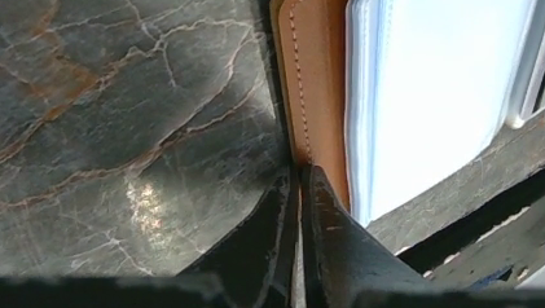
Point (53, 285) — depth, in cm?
3.5 centimeters from the camera.
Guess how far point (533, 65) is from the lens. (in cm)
Its depth is about 16.4 centimeters.
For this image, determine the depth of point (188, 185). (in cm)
The depth is 13.2 centimeters.
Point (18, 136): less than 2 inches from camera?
Nope
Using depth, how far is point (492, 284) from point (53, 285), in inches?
Roughly 14.1 inches in a straight line.
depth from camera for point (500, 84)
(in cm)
Maybe 17.0 centimeters.
